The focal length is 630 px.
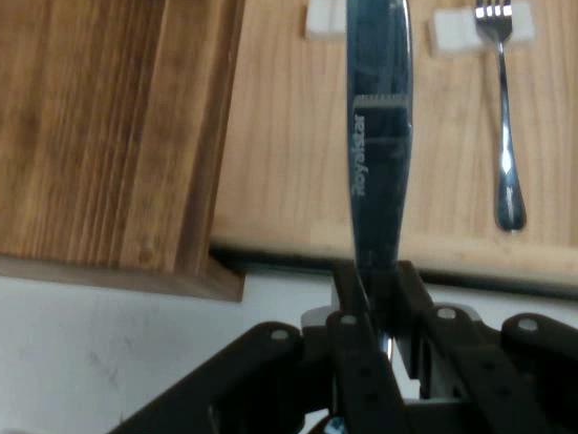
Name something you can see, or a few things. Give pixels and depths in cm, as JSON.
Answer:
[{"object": "dark wooden cabinet", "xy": [77, 121], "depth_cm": 40.1}, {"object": "open light-wood drawer", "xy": [278, 184], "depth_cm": 49.1}, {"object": "steel table knife", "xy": [377, 142], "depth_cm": 17.5}, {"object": "fork", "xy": [504, 100], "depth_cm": 48.4}]

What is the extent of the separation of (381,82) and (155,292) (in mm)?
360

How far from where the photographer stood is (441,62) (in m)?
0.500

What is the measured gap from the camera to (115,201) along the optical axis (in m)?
0.384

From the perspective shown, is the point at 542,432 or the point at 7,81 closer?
the point at 542,432

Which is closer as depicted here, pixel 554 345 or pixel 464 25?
pixel 554 345

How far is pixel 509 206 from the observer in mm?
466

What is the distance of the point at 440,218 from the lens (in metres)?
0.473

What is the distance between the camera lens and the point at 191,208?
1.247ft

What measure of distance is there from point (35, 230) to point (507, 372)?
332 millimetres

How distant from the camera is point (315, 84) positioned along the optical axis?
0.508 m

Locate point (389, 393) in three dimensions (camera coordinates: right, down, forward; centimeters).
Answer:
(1.8, 3.1, 11.1)

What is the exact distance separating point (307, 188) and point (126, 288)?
0.159 m

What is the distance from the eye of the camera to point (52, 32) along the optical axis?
419 millimetres

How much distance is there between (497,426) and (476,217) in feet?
1.267

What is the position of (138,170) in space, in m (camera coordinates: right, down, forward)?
(-0.092, -0.028, 0.388)

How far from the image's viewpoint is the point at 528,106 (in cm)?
48.5
